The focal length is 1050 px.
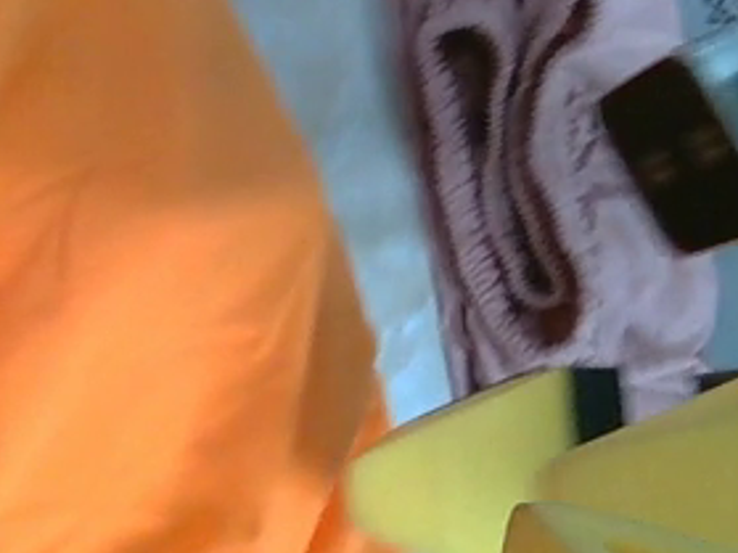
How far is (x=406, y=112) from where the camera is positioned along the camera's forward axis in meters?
0.456

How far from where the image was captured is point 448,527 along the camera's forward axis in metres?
0.253

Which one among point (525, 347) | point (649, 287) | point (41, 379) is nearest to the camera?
point (41, 379)

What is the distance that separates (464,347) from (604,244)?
0.078m

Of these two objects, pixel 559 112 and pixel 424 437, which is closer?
pixel 424 437

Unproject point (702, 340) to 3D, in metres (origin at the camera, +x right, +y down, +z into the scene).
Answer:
(0.175, 0.032, 0.605)

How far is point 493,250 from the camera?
46.0 centimetres

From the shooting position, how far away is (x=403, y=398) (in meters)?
0.422

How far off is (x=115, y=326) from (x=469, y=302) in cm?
24.3

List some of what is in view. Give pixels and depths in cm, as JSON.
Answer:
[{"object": "pink shorts", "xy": [530, 149], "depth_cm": 44.5}]

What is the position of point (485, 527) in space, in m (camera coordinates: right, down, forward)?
(0.025, 0.057, 0.256)

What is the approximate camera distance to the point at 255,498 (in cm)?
25.6

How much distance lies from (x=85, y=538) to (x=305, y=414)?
0.071 metres

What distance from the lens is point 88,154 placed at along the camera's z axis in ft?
0.724

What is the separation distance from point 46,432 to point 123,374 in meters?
0.024

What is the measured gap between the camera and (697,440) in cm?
14.8

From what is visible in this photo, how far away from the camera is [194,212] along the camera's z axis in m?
0.245

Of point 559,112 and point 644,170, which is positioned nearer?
point 644,170
